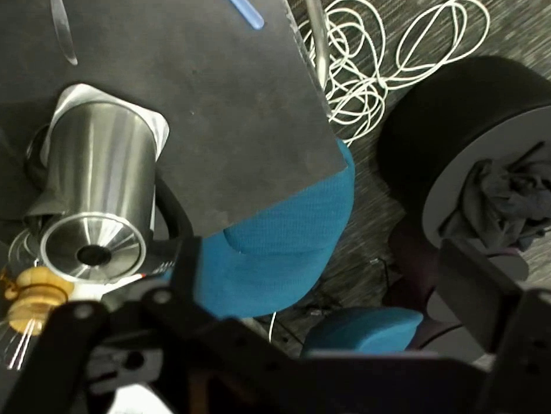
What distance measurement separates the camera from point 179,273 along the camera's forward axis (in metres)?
0.13

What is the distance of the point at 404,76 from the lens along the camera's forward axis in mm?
1672

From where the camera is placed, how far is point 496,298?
0.13m

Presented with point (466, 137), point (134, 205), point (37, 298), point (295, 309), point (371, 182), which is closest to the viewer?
point (134, 205)

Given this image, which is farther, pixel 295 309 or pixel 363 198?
pixel 295 309

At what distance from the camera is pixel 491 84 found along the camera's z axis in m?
1.52

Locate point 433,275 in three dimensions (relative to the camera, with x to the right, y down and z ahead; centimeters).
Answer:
(72.4, 31.4, 204.8)

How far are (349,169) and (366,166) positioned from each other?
0.51 m

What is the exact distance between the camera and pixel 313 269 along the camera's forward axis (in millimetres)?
1639

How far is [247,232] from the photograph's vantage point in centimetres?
150.5

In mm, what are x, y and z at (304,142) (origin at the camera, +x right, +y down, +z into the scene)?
(48, -109, 729)

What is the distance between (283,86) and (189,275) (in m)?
0.57

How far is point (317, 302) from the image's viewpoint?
252.0 centimetres

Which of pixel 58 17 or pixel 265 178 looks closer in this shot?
pixel 58 17

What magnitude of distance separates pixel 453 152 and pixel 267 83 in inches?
39.92

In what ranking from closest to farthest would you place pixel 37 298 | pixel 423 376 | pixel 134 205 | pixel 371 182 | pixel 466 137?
1. pixel 423 376
2. pixel 134 205
3. pixel 37 298
4. pixel 466 137
5. pixel 371 182

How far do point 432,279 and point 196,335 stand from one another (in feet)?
6.99

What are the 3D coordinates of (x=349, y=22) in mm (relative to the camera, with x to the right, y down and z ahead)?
(248, -623, 1477)

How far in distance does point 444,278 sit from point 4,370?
2.326ft

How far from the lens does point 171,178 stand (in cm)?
71.2

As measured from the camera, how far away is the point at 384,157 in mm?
1818

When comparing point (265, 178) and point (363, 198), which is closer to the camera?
point (265, 178)

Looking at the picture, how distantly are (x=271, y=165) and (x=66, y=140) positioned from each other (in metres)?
0.33
